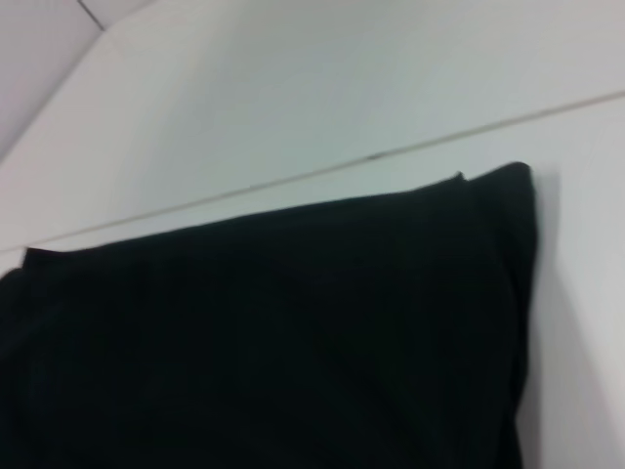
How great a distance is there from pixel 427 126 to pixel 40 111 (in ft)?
2.64

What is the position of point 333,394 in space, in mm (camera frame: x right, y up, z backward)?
(8, -79, -298)

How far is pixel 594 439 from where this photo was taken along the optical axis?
0.23m

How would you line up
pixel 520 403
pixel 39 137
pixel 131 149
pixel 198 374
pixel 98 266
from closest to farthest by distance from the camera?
pixel 520 403, pixel 198 374, pixel 98 266, pixel 131 149, pixel 39 137

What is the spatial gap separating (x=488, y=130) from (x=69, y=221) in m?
0.46

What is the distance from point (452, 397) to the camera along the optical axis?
0.26m

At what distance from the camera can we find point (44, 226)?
2.191ft

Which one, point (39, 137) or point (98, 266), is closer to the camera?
point (98, 266)

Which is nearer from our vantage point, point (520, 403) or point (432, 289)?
point (520, 403)

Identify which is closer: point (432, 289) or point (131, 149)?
point (432, 289)

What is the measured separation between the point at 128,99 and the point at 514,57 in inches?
21.80

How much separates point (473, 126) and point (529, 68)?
0.186ft

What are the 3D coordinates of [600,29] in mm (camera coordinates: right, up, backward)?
(184, 135, -390)

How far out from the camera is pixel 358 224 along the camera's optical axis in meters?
0.38

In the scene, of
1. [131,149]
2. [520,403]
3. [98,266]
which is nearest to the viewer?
[520,403]

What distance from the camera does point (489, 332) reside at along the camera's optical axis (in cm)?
27.8

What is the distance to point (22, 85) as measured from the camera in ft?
3.25

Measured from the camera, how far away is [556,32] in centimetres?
41.1

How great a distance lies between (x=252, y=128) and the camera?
0.56m

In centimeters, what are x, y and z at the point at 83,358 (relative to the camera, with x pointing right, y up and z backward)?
(-17.1, -8.9, -43.6)

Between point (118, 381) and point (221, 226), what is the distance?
13.6 cm

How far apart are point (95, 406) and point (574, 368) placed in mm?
292

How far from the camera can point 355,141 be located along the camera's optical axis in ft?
1.49
